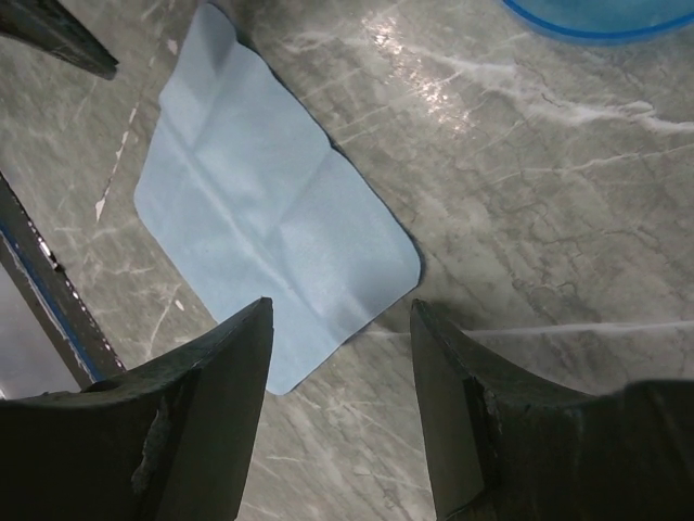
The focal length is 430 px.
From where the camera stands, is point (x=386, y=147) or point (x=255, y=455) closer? The closer one is point (x=386, y=147).
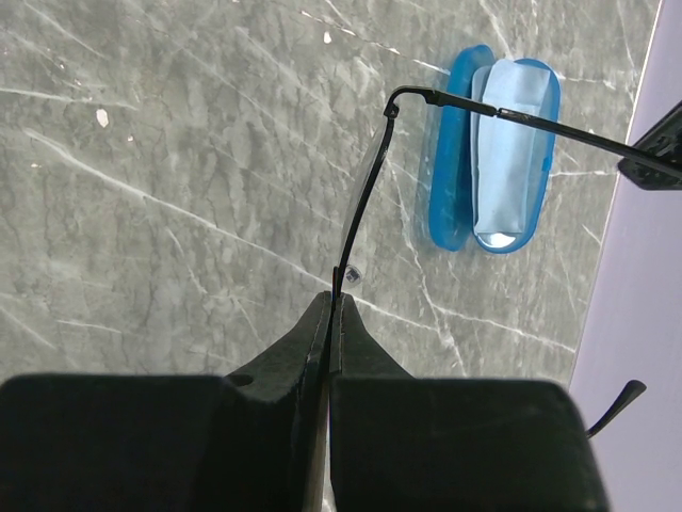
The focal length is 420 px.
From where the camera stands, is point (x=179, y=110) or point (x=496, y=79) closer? The closer one is point (x=179, y=110).
